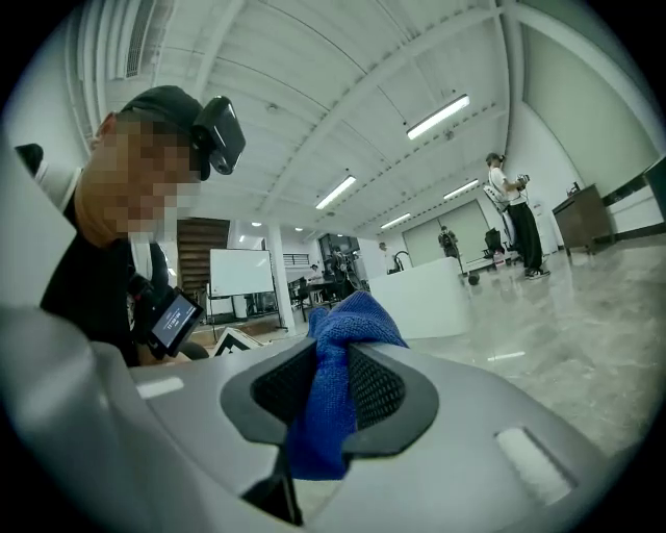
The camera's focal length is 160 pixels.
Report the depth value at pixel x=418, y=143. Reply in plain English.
In this image, the depth of pixel x=418, y=143 is roughly 8.0 feet.
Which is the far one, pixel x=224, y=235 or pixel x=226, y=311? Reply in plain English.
Checking pixel x=224, y=235 against pixel x=226, y=311, the farther from the camera turns out to be pixel x=224, y=235.
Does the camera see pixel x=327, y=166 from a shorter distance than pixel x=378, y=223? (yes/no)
Yes.
